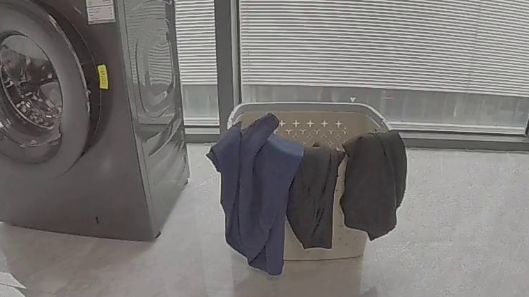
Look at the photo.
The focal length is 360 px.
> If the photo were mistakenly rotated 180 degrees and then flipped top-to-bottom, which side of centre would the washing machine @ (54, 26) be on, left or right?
right
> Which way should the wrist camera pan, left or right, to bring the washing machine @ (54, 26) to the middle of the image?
left
